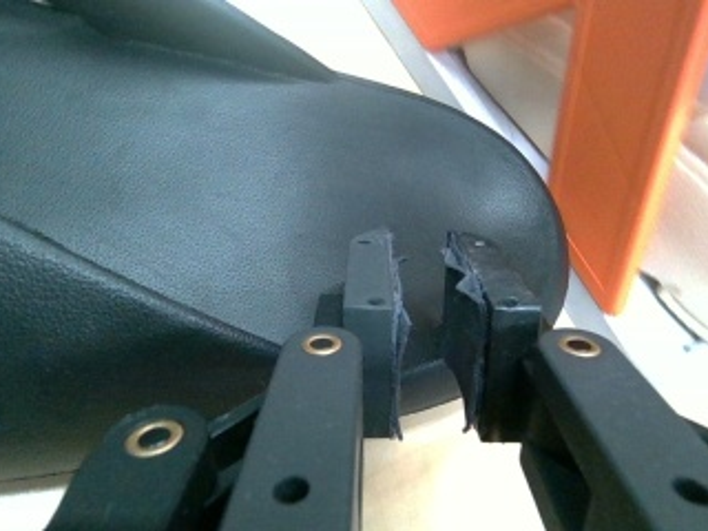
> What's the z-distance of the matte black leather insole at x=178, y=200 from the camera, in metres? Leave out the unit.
0.121
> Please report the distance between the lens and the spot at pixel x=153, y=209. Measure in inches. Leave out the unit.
4.6
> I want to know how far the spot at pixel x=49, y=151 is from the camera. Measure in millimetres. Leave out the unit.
118
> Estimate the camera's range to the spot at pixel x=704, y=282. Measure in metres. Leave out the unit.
0.136
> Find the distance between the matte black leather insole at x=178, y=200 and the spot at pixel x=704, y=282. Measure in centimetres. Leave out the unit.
14.8
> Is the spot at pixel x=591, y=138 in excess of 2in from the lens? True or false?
True.
